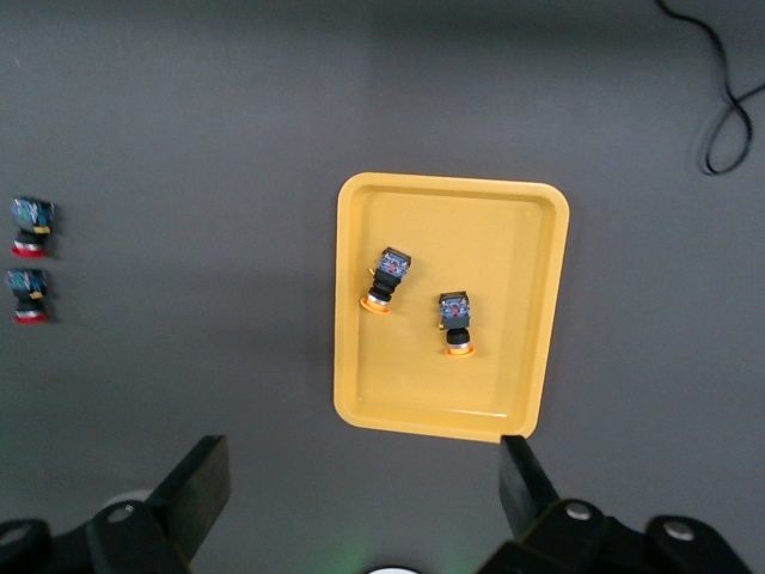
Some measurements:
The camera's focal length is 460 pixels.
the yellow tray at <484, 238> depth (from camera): 564 millimeters
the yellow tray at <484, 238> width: 265 millimeters
